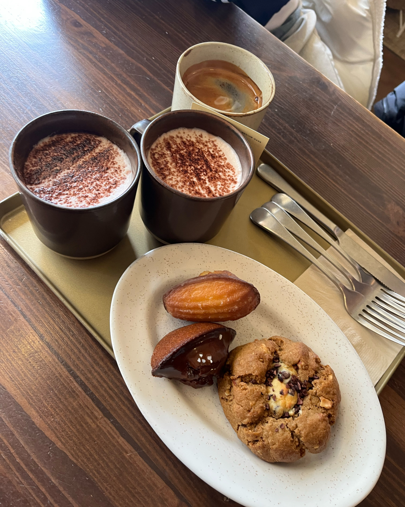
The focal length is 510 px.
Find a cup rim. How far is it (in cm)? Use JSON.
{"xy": [70, 207], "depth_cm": 32.4}
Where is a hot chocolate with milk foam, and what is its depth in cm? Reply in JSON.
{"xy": [77, 170], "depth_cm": 36.2}
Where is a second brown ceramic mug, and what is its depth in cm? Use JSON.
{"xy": [176, 204], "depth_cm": 35.8}
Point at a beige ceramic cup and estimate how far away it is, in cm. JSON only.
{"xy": [231, 57], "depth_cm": 45.7}
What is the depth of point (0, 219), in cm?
39.0
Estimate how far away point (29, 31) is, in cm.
49.8
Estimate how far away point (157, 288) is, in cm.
37.8
